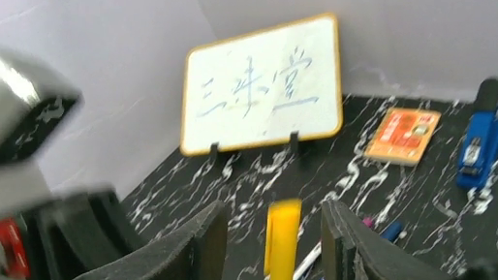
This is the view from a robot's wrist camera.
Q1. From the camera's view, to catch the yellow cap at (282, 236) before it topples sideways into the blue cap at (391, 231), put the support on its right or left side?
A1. right

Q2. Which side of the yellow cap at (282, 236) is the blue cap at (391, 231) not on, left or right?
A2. left

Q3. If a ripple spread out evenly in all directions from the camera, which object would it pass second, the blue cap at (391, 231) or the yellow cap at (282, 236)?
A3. the blue cap

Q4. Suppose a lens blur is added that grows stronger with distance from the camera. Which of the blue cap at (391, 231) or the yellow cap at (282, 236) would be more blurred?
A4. the blue cap

